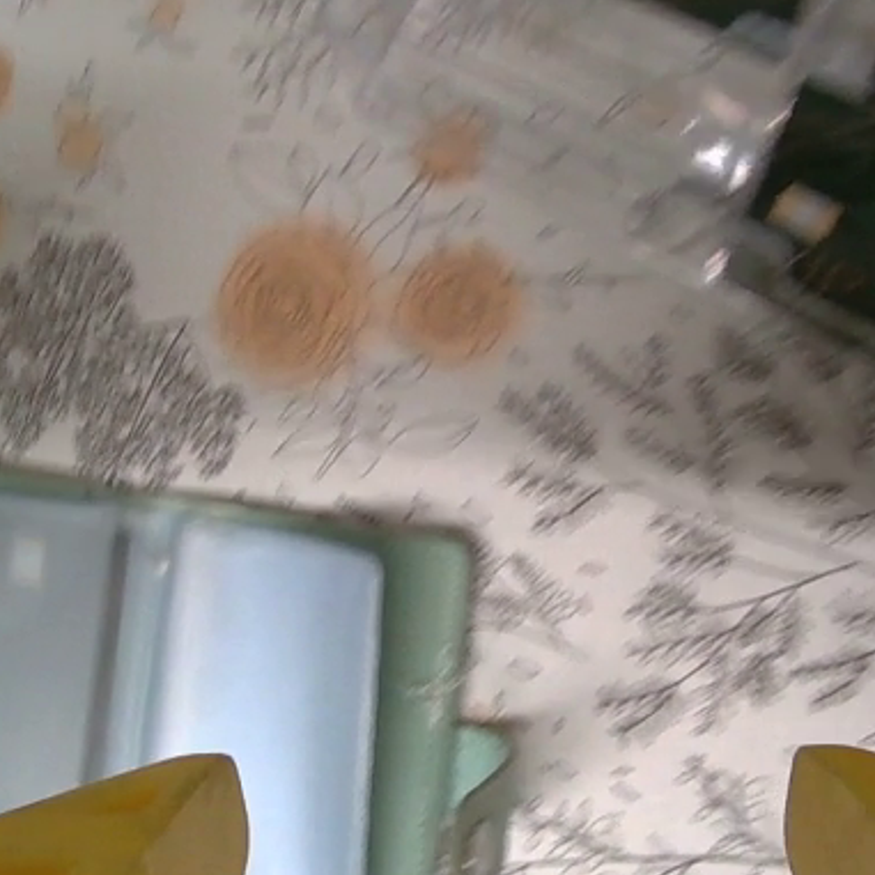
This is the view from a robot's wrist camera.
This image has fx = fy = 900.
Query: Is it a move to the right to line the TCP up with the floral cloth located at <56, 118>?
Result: No
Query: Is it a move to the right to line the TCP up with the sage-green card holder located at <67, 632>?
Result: No
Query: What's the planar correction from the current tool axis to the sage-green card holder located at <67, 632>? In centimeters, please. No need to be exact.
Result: Move 11 cm left and 7 cm down.
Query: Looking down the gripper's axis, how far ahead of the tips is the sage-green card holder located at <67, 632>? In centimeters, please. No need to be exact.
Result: Close to 12 cm.
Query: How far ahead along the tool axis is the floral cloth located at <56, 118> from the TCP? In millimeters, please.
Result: Estimated 187 mm.
